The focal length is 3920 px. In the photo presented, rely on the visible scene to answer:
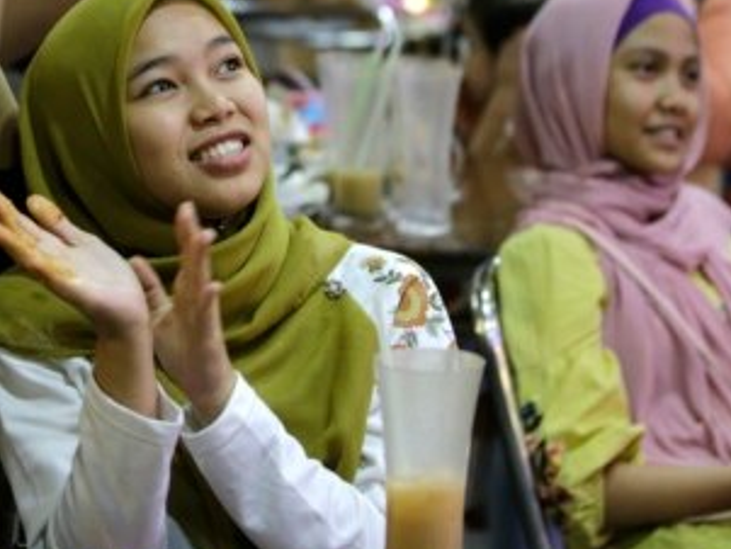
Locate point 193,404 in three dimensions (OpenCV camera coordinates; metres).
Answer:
(-0.15, 0.12, 3.49)

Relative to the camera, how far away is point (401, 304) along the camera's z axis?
157 inches

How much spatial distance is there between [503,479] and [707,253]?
3.79 ft

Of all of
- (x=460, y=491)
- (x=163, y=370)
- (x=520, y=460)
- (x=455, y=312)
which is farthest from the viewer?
(x=455, y=312)

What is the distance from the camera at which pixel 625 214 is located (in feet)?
17.5

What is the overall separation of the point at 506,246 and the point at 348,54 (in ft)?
5.33

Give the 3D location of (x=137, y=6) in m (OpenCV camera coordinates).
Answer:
(-0.23, -0.27, 3.91)

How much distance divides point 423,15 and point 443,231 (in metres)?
3.22

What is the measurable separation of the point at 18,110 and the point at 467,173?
2.41 m

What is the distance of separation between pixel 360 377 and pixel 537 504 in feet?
3.03

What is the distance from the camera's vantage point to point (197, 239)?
3.20 meters

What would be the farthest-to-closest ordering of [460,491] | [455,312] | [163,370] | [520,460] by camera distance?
[455,312], [520,460], [163,370], [460,491]

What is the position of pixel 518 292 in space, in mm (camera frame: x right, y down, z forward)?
(195, 23, 5004)

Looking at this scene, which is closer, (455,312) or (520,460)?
(520,460)

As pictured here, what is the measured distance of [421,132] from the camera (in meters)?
6.28

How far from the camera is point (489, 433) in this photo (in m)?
6.63

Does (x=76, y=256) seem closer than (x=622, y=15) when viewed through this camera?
Yes

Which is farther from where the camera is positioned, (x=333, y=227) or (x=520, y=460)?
(x=333, y=227)

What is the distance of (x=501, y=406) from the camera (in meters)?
4.82

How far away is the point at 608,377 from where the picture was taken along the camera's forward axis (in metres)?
4.83

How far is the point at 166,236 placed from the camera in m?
3.93

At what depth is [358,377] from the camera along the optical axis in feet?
12.8

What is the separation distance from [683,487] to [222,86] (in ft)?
3.52
